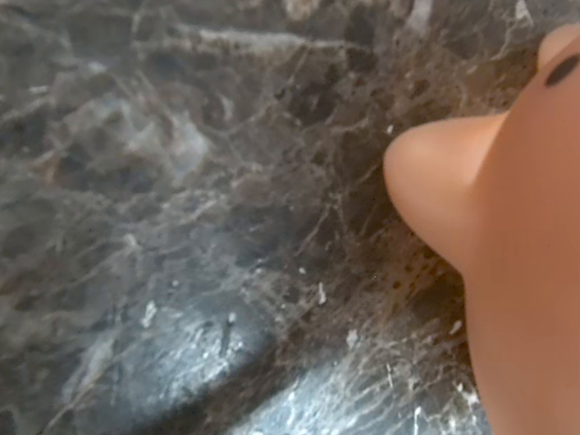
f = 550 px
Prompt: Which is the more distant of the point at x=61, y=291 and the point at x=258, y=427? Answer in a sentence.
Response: The point at x=258, y=427 is deeper.

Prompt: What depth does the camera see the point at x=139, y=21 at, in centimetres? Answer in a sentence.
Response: The camera is 9.3 cm from the point at x=139, y=21.

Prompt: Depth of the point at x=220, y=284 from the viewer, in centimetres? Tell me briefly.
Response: Approximately 10.6 cm.

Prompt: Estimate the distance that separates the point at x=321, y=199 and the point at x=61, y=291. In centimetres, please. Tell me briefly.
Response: Approximately 5.1 cm.

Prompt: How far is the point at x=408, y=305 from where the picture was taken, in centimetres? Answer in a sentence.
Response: That's 13.2 cm.

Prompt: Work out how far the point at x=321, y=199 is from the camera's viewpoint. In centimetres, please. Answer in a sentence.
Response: It's 11.5 cm away.

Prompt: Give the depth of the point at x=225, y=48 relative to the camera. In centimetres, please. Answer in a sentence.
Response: I'd estimate 10.1 cm.

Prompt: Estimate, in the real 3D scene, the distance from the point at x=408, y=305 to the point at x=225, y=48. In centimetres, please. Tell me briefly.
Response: ~7.0 cm

